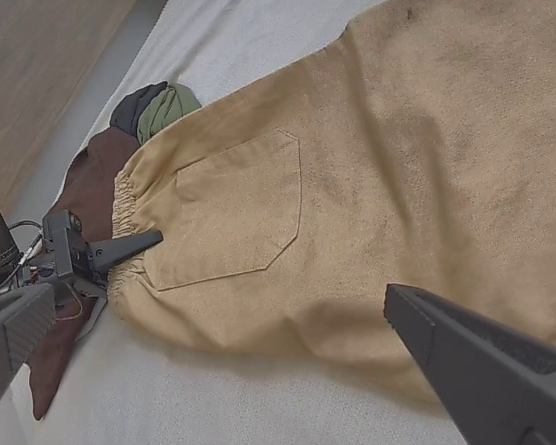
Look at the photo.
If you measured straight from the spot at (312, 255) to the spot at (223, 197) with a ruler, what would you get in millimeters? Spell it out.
one hundred twenty-one millimetres
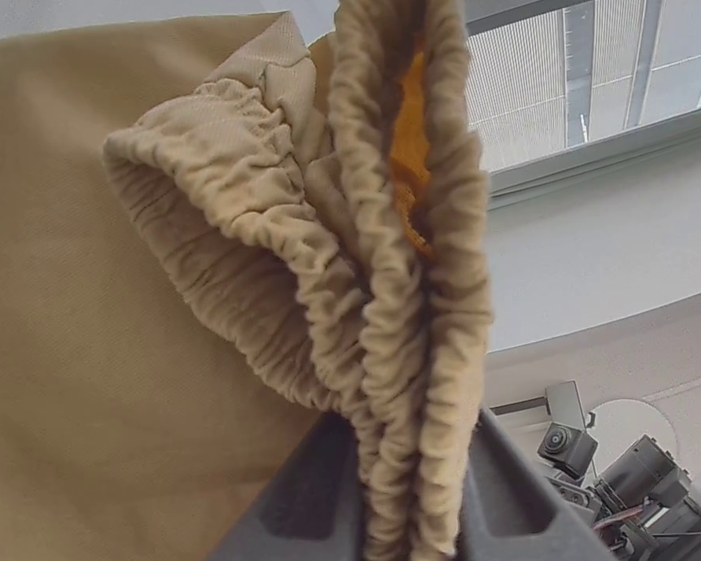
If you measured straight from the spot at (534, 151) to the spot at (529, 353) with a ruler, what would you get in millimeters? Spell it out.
one thousand eighty-nine millimetres
